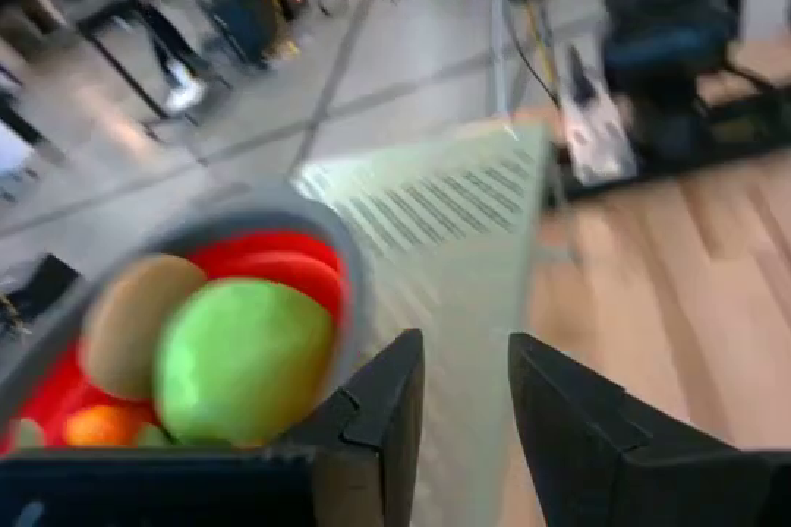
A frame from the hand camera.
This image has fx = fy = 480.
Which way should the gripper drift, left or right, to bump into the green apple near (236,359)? left
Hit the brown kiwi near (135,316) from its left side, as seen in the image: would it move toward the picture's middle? yes
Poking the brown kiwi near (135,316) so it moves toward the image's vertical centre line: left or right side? left
